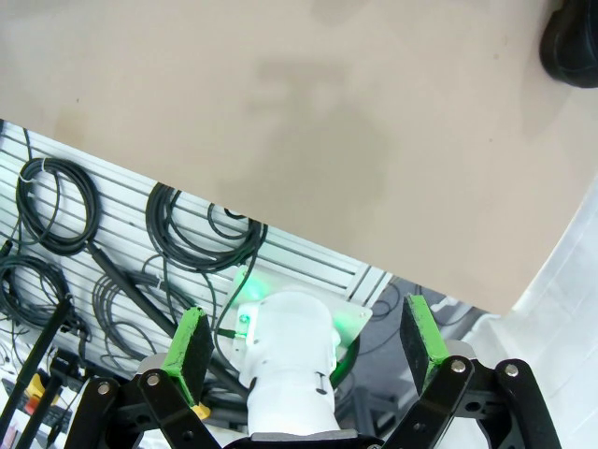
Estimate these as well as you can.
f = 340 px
Which one's nearer, point (369,262) or point (399,44)? Reply in plain English.
=> Of point (399,44) and point (369,262), the one nearer the lens is point (399,44).
Point (184,20) is how far from the camera? Answer in cm. Reply in plain English.
=> Point (184,20) lies at roughly 25.4cm from the camera.
Which is the more faraway one, point (436,183) or point (226,40)? Reply in plain English.
=> Ranking point (436,183) and point (226,40) by depth, the farther comes out as point (436,183).
Compute the depth of point (291,168) in camera coordinates. Answer in cm. Reply in plain English.
=> The z-distance from the camera to point (291,168) is 32.0cm.
